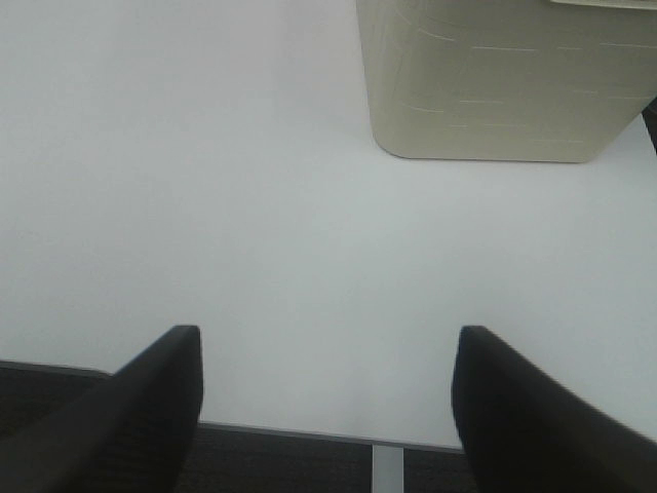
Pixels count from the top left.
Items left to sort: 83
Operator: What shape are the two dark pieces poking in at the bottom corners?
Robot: They are wedge-like, with tips that are blunt and slightly rounded.
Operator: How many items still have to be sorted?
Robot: 83 items
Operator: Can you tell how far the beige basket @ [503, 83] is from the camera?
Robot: 34.3 centimeters
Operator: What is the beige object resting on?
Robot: The pale, flat surface
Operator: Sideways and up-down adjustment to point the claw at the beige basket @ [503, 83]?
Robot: Right by 12.1 centimeters, up by 4.0 centimeters
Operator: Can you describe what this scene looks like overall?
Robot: A plain, pale surface fills most of the view, with part of a beige container-like object at the upper right. Two dark gripper fingers reach in from the bottom corners, and a darker area shows beyond the near edge of the surface.
